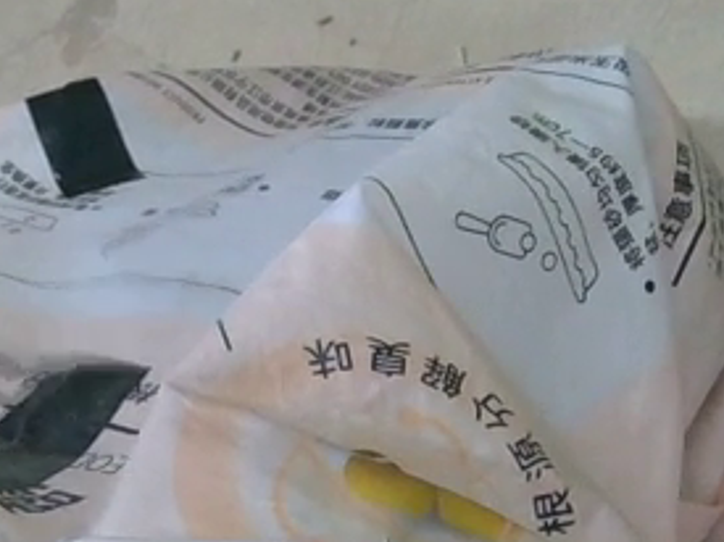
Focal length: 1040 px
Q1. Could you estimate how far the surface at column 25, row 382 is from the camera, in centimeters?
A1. 15.2 cm

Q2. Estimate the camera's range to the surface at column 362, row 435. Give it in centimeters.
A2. 10.4 cm

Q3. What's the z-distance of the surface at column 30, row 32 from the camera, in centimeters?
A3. 43.1 cm

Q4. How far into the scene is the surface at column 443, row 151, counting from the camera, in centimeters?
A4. 15.1 cm

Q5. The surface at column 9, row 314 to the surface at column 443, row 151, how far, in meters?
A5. 0.075 m

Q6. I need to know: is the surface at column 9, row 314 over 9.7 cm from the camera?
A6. yes

